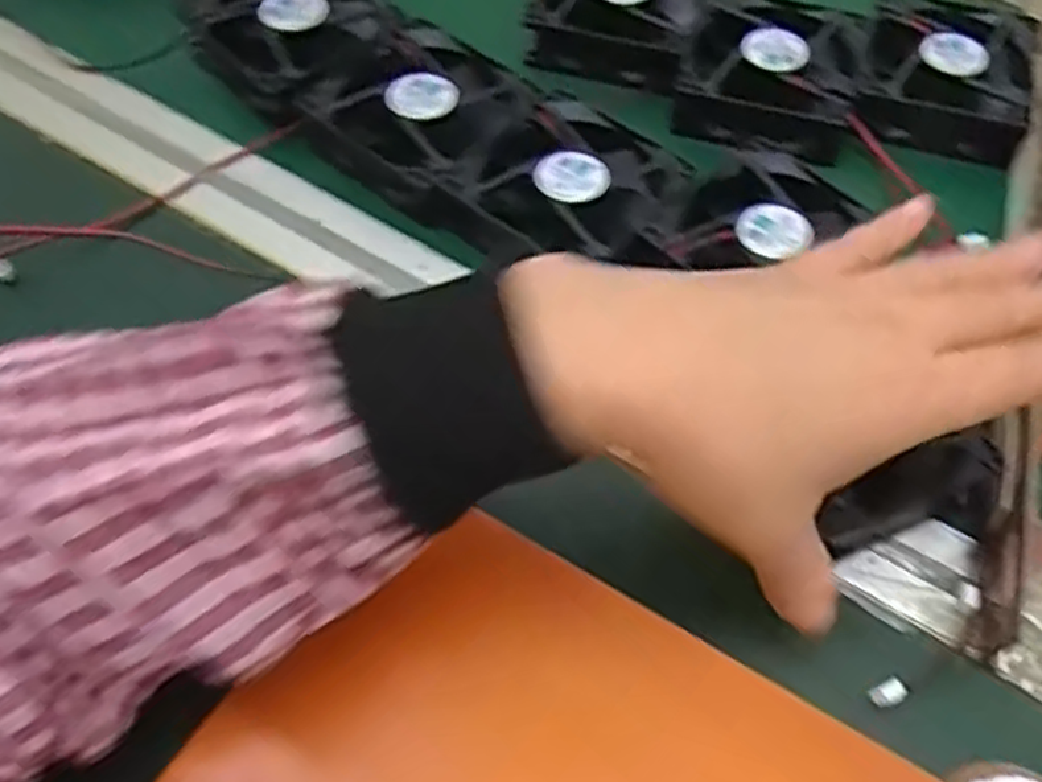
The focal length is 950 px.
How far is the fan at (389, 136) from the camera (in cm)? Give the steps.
Opposite edges: (321, 84), (480, 187)
Real size ≈ 8.6 cm
Apparent size = sqrt((480 - 321)^2 + (187 - 84)^2) = 189 px
Distance = focal length * real size / apparent size = 950 * 8.6 / 189 = 43.2 cm
